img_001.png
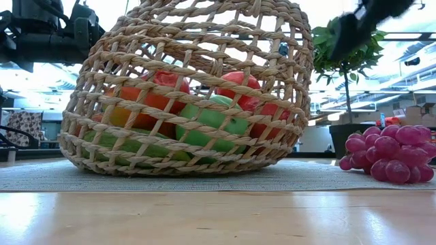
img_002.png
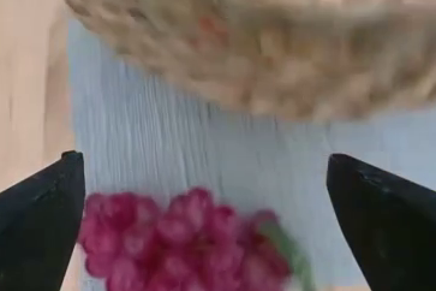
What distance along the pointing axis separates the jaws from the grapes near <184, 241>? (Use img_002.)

~2.9 in

